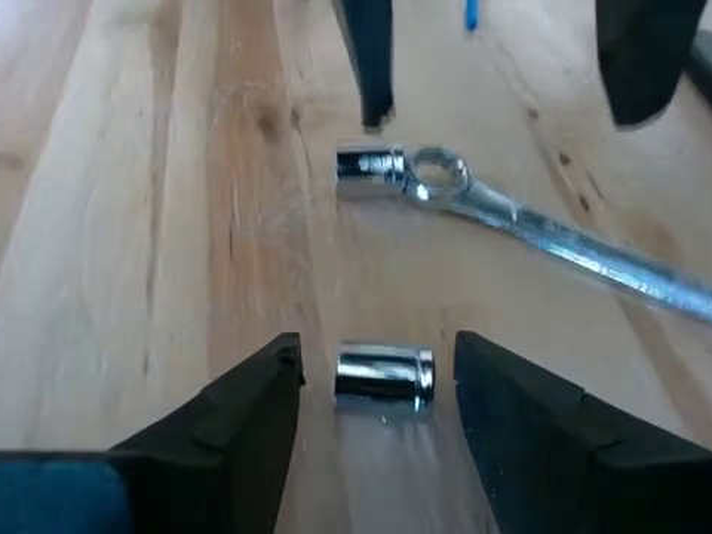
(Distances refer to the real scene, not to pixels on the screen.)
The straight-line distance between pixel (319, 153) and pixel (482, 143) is 5.8 centimetres.
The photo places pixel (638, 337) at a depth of 12.5 centimetres.
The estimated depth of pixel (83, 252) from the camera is 13.5 centimetres.
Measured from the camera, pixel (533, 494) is 7.3 centimetres away.
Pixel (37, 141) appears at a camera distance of 16.5 centimetres.
